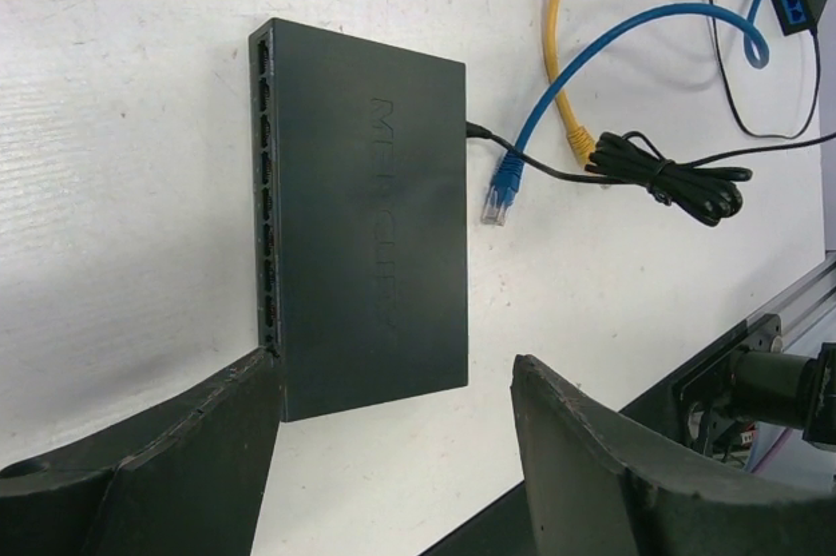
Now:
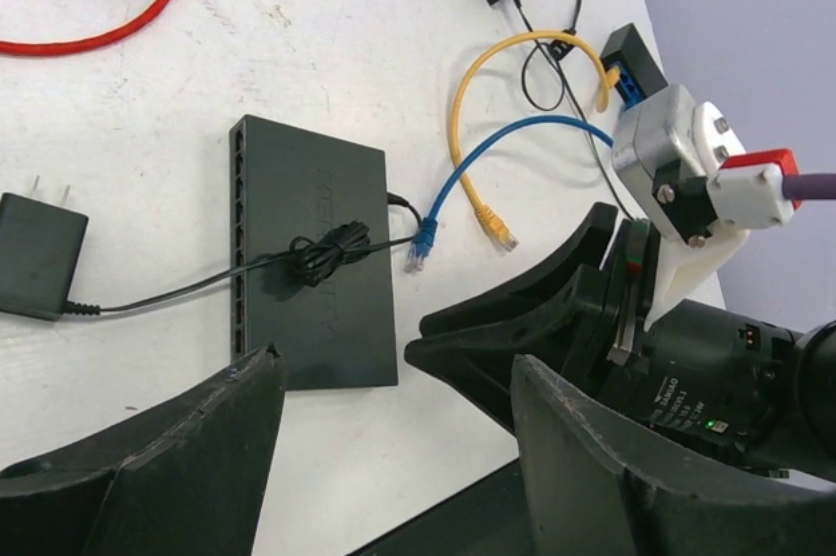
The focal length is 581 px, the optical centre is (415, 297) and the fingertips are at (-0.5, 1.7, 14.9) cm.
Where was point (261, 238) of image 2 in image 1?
[297, 206]
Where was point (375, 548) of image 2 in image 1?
[430, 555]
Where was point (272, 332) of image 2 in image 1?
[310, 332]
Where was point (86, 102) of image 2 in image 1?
out of view
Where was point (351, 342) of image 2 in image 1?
[413, 337]
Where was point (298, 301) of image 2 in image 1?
[348, 295]
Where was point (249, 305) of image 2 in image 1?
[282, 304]
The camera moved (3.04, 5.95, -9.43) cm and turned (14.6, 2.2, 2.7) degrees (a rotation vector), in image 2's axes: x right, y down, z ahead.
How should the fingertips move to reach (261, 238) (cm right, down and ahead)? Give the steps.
Same point in image 1: (297, 206)
Lens distortion: small
Without the rotation = (297, 206) rotated by (-14.6, -2.2, -2.7) degrees = (274, 361)
Disparity in y = 361 - 238 = 123 px
Pixels from centre = 361 - 297 = 64 px
Depth = (focal length * move down - pixels from centre * move ahead) / disparity = (581 * 5.95 - 64 * (-9.43)) / 123 = (3456.95 - (-603.52)) / 123 = 4060.47 / 123 = 33.0 cm
Right of the camera = (x - centre x) * depth / focal length = (261 - 415) * 33.0 / 581 = -8.7 cm
Down from the camera = (y - centre y) * depth / focal length = (238 - 297) * 33.0 / 581 = -3.4 cm
Offset = (right, down, depth) - fingertips = (-8.7, -3.4, 33.0) - (-0.5, 1.7, 14.9) = (-8.2, -5.1, 18.1) cm
Would the fingertips close on that exact spot? no
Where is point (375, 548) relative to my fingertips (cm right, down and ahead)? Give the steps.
Same point in image 1: (430, 555)
Lens distortion: small
Without the rotation = (430, 555) rotated by (-14.6, -2.2, -2.7) degrees = (426, 759)
Disparity in y = 759 - 548 = 211 px
Pixels from centre = 759 - 297 = 462 px
Depth = (focal length * move down - pixels from centre * move ahead) / disparity = (581 * 5.95 - 462 * (-9.43)) / 211 = (3456.95 - (-4356.66)) / 211 = 7813.61 / 211 = 37.0 cm
Right of the camera ≈ -2.6 cm
Down from the camera ≈ 16.2 cm
Offset = (right, down, depth) - fingertips = (-2.6, 16.2, 37.0) - (-0.5, 1.7, 14.9) = (-2.1, 14.5, 22.1) cm
Would the fingertips close on that exact spot? no
